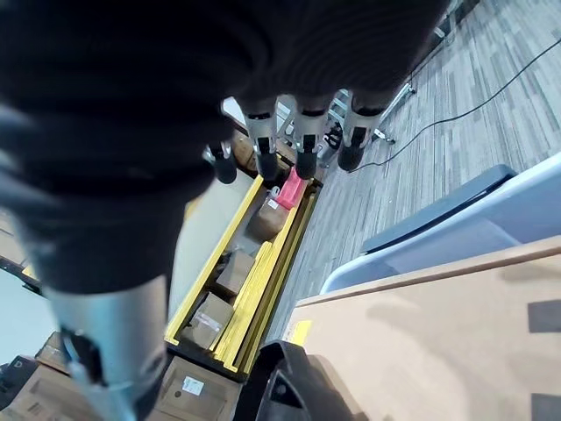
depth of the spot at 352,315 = 260 mm
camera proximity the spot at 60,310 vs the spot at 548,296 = the spot at 60,310
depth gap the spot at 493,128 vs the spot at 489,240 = 801 mm
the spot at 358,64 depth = 77 mm
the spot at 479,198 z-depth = 249 mm
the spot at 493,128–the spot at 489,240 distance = 1108 mm
